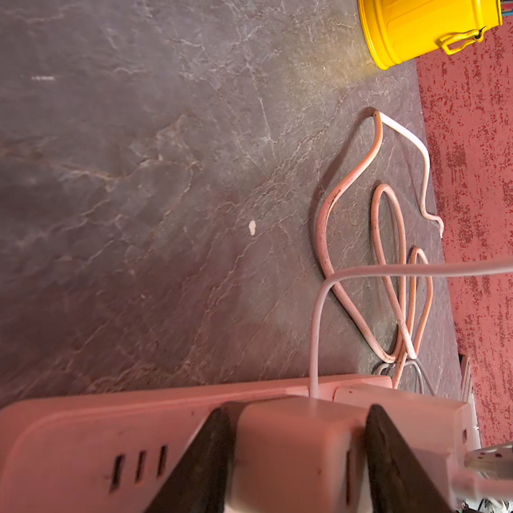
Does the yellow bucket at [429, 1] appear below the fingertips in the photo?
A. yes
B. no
B
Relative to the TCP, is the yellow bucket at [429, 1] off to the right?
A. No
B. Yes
B
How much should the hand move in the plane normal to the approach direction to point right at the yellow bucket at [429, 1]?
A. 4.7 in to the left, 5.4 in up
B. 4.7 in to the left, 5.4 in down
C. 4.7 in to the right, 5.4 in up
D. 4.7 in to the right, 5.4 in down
C
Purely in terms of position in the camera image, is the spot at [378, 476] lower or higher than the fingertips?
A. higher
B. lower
B
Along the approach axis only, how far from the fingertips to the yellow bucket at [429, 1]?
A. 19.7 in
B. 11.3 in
B
